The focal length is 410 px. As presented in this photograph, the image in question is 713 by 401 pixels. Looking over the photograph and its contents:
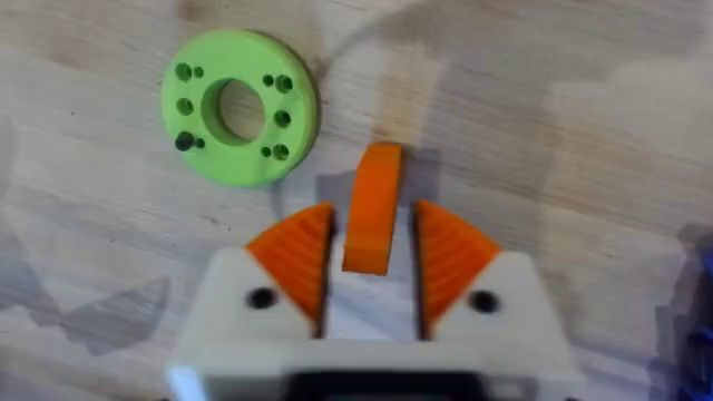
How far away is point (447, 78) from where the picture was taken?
9.04 inches

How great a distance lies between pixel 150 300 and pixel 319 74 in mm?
210

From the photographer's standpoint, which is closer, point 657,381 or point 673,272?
point 673,272

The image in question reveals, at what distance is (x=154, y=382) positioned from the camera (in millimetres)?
328

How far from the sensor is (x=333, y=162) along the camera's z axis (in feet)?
0.829

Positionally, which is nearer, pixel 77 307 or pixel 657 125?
pixel 657 125

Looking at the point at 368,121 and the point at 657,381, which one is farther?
the point at 657,381

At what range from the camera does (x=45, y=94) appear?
0.264 metres

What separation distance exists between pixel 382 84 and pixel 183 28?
0.402 ft

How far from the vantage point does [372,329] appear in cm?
28.5

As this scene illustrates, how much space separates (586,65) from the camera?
0.218 m

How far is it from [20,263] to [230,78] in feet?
0.770

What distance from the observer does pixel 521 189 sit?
243 millimetres

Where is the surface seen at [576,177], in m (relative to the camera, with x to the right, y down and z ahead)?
(0.125, -0.010, 0.236)

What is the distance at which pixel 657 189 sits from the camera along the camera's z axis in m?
0.232

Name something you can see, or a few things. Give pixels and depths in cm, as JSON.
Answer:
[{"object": "disc", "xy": [238, 106], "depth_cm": 24.9}]

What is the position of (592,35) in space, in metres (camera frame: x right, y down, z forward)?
(0.121, -0.084, 0.214)

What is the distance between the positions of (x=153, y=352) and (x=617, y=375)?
1.105ft
